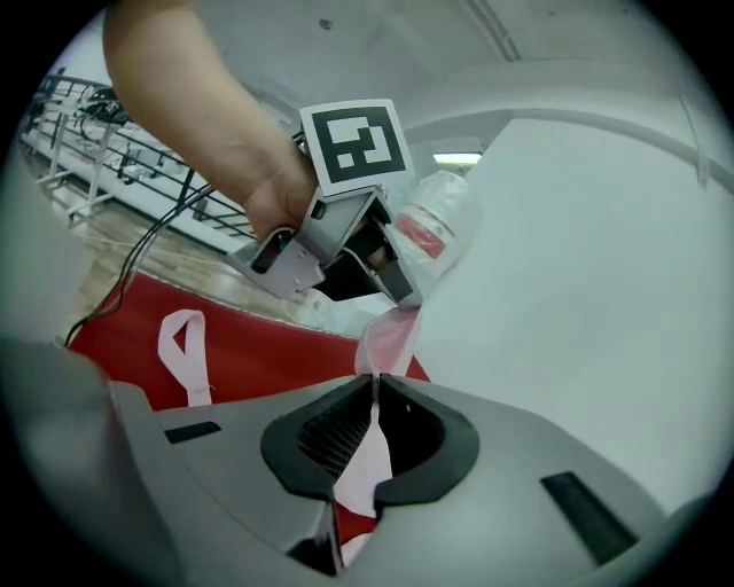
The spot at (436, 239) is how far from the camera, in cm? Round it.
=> 46
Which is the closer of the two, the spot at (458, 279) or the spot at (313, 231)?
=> spot at (313, 231)
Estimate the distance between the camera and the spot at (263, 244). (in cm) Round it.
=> 13
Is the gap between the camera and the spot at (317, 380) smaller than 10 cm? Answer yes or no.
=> No
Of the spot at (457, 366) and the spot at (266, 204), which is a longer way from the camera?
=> spot at (457, 366)
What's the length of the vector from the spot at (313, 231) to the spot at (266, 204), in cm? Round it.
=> 5
